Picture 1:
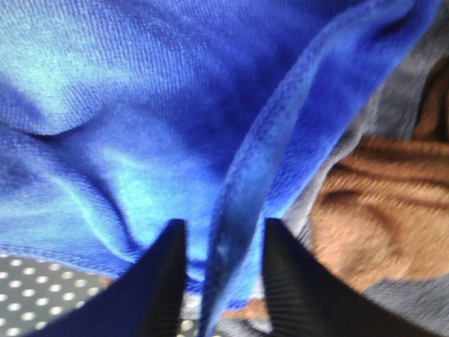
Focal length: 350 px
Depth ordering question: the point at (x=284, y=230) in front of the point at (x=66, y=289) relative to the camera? yes
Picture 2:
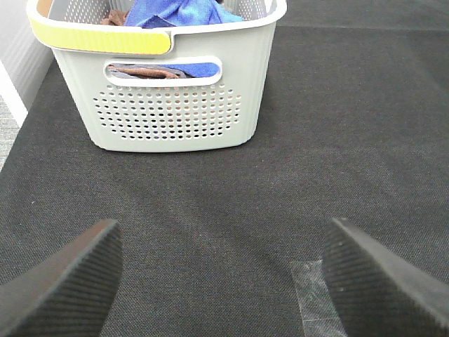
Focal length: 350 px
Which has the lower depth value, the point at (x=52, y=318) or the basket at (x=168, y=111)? the point at (x=52, y=318)
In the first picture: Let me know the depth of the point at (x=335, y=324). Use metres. about 0.062 meters
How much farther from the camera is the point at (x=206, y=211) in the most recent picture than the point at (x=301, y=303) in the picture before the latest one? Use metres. 0.342 meters
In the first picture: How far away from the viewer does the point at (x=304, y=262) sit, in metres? about 0.088 meters
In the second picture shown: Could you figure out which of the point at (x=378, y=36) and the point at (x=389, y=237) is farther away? the point at (x=378, y=36)
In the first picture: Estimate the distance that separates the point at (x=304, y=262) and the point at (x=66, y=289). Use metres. about 0.197 meters
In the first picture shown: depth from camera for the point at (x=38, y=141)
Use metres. about 0.142 meters
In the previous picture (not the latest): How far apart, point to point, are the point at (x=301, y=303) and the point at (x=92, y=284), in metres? about 0.199 meters
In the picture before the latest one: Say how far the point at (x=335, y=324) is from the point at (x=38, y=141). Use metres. about 0.129 meters
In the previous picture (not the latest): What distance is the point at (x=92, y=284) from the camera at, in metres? about 0.233 meters
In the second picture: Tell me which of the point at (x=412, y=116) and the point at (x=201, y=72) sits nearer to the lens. the point at (x=201, y=72)
